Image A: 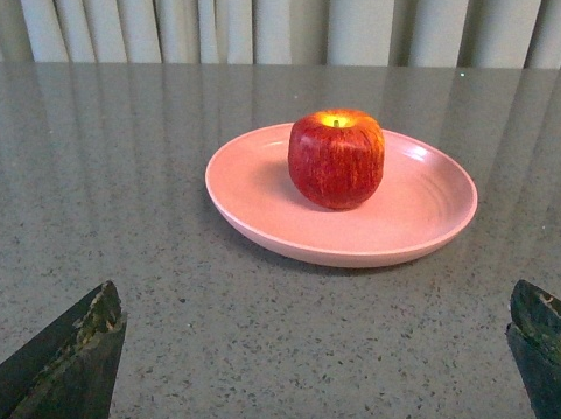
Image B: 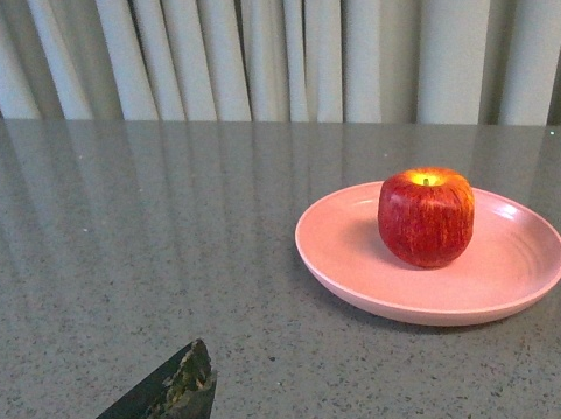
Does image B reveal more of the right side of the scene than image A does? no
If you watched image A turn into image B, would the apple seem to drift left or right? right
